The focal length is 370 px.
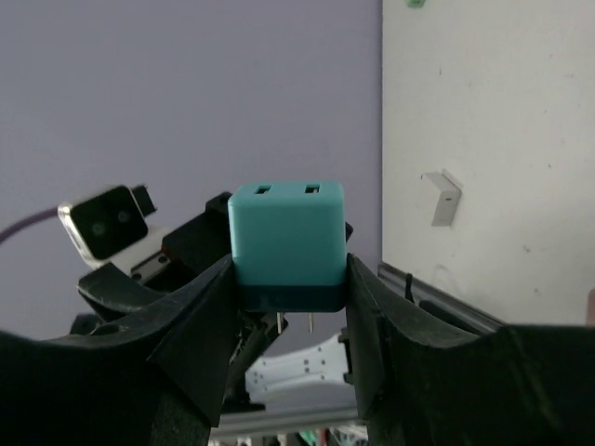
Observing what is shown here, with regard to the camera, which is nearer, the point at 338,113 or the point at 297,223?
the point at 297,223

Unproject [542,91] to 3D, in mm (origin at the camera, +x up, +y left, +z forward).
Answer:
(121, -222, 336)

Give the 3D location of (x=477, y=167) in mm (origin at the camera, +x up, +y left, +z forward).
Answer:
(65, -207, 436)

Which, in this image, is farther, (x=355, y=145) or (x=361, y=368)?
(x=355, y=145)

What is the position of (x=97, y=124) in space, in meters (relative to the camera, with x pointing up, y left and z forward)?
(0.176, 0.377, 0.655)

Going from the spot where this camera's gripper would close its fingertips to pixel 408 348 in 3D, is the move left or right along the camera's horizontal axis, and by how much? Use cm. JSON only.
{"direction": "right", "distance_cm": 2.3}

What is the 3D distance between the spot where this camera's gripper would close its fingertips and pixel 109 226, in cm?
15.9

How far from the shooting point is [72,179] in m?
0.654

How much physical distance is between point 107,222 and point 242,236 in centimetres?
16.1

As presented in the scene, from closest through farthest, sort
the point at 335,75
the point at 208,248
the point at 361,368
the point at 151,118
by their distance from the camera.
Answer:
the point at 361,368, the point at 208,248, the point at 151,118, the point at 335,75

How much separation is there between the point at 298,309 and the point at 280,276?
15mm

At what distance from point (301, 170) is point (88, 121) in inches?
15.69

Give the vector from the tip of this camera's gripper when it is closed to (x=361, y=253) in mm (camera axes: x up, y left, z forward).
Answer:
(-47, -121, 605)

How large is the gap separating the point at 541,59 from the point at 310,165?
1.458 ft

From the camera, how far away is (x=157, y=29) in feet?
2.172

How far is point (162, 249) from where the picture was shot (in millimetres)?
236

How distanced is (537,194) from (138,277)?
35.1cm

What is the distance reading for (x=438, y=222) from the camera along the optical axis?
493mm

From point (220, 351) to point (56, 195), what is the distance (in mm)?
690

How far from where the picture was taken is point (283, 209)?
0.123 meters

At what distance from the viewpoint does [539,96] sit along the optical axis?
339 mm

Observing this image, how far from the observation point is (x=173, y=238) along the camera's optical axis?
234 mm

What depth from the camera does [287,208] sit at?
0.402 ft

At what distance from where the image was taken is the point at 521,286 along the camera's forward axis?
36.8 cm

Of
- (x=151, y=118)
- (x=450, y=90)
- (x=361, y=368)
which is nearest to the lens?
(x=361, y=368)

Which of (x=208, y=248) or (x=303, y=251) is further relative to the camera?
(x=208, y=248)

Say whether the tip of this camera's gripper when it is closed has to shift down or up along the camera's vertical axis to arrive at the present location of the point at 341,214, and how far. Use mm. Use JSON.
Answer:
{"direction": "up", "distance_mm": 21}
